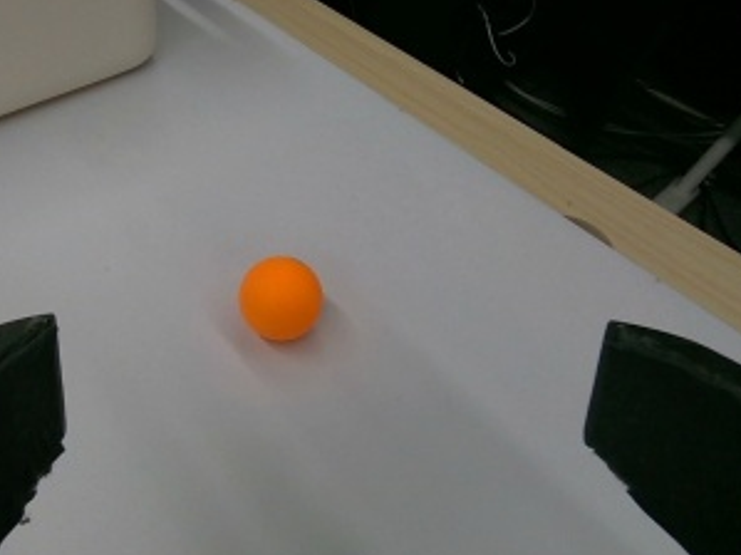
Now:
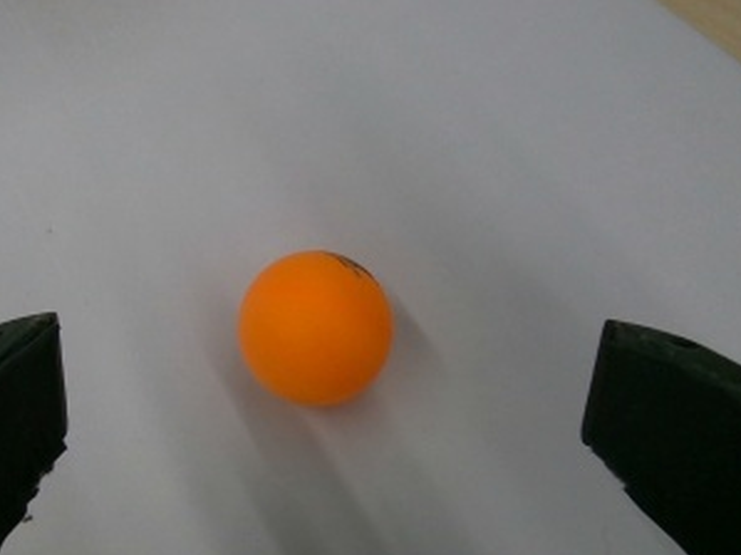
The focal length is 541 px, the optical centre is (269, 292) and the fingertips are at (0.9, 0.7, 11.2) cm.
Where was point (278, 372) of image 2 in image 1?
[264, 321]
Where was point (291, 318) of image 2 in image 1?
[272, 287]
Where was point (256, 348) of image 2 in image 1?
[250, 309]
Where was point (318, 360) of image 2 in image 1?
[287, 307]
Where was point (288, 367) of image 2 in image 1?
[271, 314]
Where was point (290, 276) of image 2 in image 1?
[269, 268]
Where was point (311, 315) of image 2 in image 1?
[283, 284]
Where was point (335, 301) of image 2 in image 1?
[294, 279]
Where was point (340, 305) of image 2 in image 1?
[297, 282]
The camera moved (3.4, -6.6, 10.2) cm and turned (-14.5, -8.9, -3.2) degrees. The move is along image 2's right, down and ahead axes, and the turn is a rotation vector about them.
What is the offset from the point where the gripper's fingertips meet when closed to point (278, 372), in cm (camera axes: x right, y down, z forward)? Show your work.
In image 1: (264, 321)
Lens distortion: small
Without the rotation = (264, 321) rotated by (14.5, 8.9, 3.2) degrees = (352, 184)
Shift in y = 184 - 372 = -188 px
Pixels from centre = 184 - 292 = -108 px
Depth = (focal length * move down - pixels from centre * move ahead) / shift = (541 * (-6.6) - (-108) * 10.2) / (-188) = (-3570.6 - (-1101.6)) / (-188) = -2469 / (-188) = 13.1 cm
Right of the camera = (x - centre x) * depth / focal length = (278 - 269) * 13.1 / 541 = 0.2 cm
Down from the camera = (y - centre y) * depth / focal length = (372 - 292) * 13.1 / 541 = 1.9 cm
Offset = (right, down, depth) - fingertips = (0.2, 1.9, 13.1) - (0.9, 0.7, 11.2) = (-0.7, 1.2, 1.9) cm
Between the fingers? no
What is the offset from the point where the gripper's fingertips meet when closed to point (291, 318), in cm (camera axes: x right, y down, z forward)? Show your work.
In image 1: (272, 287)
Lens distortion: small
Without the rotation = (272, 287) rotated by (14.5, 8.9, 3.2) degrees = (363, 148)
Shift in y = 148 - 318 = -170 px
Pixels from centre = 148 - 292 = -144 px
Depth = (focal length * move down - pixels from centre * move ahead) / shift = (541 * (-6.6) - (-144) * 10.2) / (-170) = (-3570.6 - (-1468.8)) / (-170) = -2101.8 / (-170) = 12.4 cm
Right of the camera = (x - centre x) * depth / focal length = (291 - 269) * 12.4 / 541 = 0.5 cm
Down from the camera = (y - centre y) * depth / focal length = (318 - 292) * 12.4 / 541 = 0.6 cm
Offset = (right, down, depth) - fingertips = (0.5, 0.6, 12.4) - (0.9, 0.7, 11.2) = (-0.4, -0.1, 1.2) cm
Between the fingers? maybe
